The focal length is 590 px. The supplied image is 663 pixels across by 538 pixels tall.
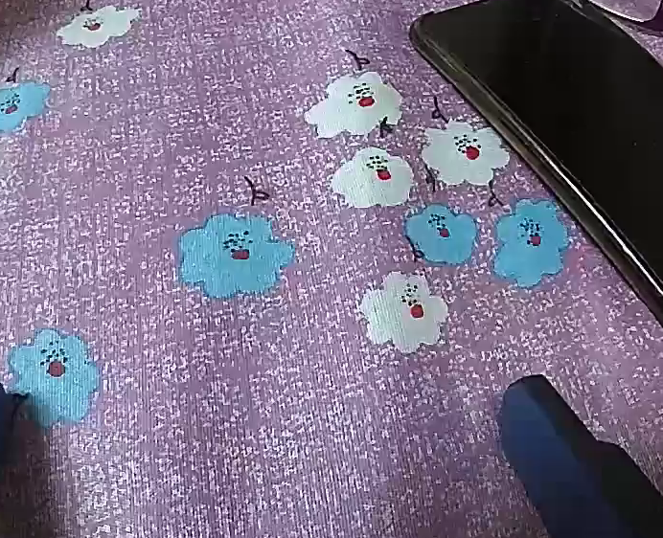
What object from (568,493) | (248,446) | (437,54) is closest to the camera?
(568,493)

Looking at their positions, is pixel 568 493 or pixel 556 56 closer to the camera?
pixel 568 493

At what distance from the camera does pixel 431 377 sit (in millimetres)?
122

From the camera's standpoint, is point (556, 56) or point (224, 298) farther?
point (556, 56)

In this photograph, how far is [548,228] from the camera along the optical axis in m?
0.15

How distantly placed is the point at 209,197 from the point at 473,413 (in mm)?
79

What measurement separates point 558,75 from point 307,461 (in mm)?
134

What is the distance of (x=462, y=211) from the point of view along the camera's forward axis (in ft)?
0.48

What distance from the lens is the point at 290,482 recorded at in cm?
10.7

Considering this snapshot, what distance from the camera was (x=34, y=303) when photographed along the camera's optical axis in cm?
12.1

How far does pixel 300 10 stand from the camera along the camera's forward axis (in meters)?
0.18

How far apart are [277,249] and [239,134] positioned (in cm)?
3.8

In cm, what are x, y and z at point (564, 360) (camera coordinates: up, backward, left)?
(-2.1, -12.6, -5.3)

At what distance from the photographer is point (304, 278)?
0.431ft

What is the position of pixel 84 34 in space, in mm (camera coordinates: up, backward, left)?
(76, -169, 80)

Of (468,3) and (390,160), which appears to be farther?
(468,3)

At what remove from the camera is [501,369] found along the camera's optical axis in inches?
4.88

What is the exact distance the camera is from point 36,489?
100 millimetres

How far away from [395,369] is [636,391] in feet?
0.19

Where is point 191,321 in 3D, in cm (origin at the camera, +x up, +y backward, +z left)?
(-1.1, -12.3, 3.0)

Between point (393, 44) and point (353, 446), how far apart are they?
0.409ft

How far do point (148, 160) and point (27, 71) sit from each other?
60mm

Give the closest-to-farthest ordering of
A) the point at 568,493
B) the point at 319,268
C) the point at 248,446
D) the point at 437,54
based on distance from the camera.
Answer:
the point at 568,493 → the point at 248,446 → the point at 319,268 → the point at 437,54
